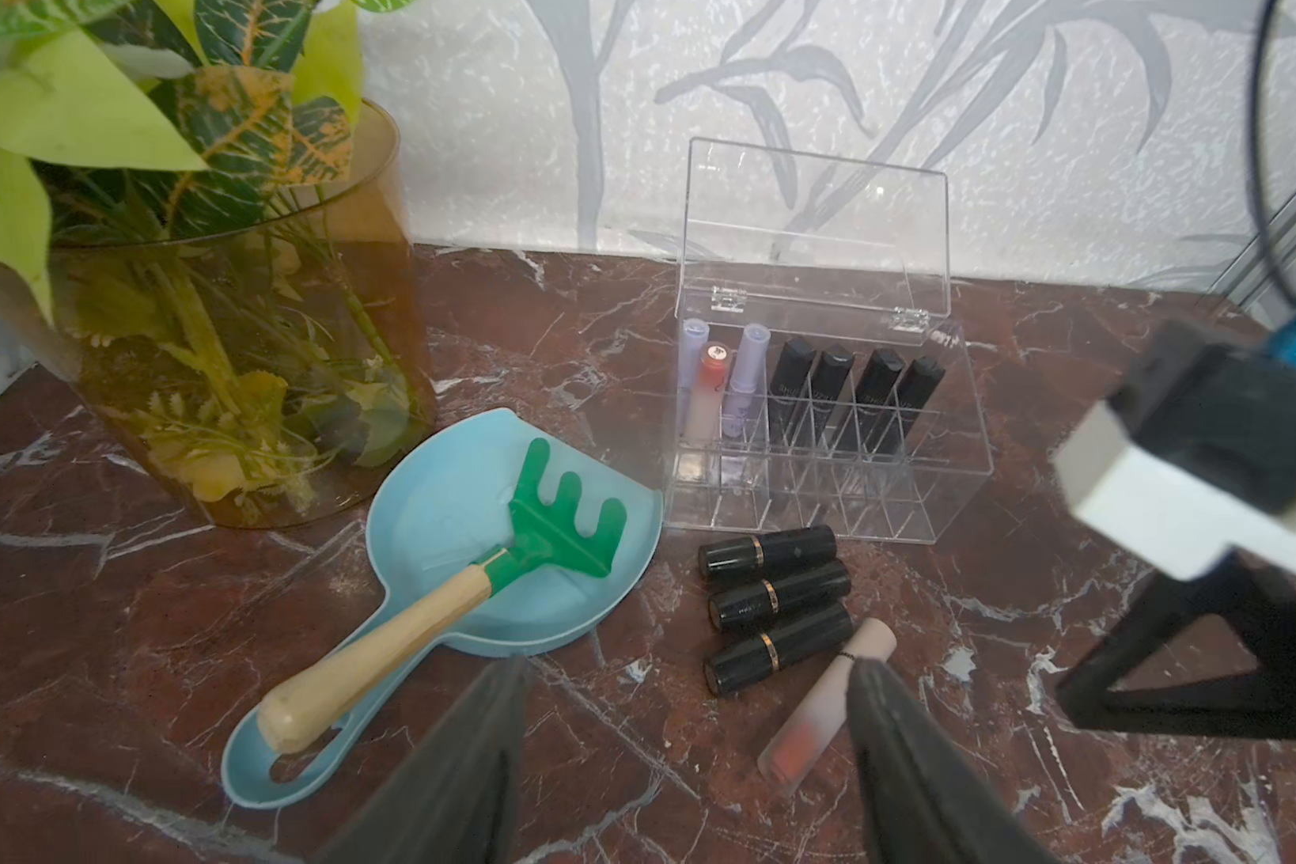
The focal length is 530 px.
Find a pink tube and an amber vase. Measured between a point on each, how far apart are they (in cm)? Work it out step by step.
Pink tube: at (820, 708), depth ≈ 24.5 cm
Amber vase: at (255, 376), depth ≈ 23.8 cm
Difference in the image plane ≈ 29.2 cm
Depth difference = 24.5 - 23.8 = 0.7 cm
Distance = sqrt(difference in the image plane^2 + depth difference^2) = sqrt(29.2^2 + 0.7^2) = 29.2 cm
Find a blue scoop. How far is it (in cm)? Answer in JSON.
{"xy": [438, 506], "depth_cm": 30.3}
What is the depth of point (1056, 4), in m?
0.466
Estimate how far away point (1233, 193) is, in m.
0.615
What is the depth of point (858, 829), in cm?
23.0
